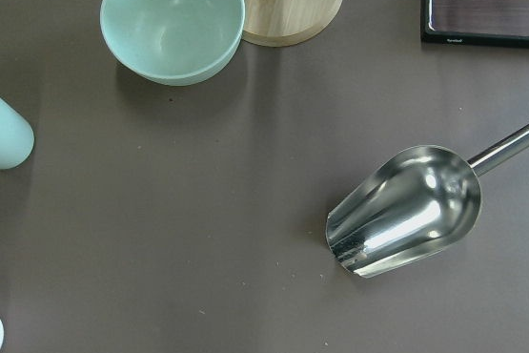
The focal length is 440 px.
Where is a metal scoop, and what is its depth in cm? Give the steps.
Location: (417, 204)
Endpoints: (421, 146), (473, 224)
Size in the image = sqrt((473 - 421)^2 + (224 - 146)^2) = 94 px
Physical size: about 8.6 cm
Depth = focal length * physical size / size in the image = 440 * 8.6 / 94 = 40.3 cm
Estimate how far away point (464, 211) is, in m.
0.408
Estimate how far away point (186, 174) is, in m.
0.442
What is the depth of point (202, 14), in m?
0.458
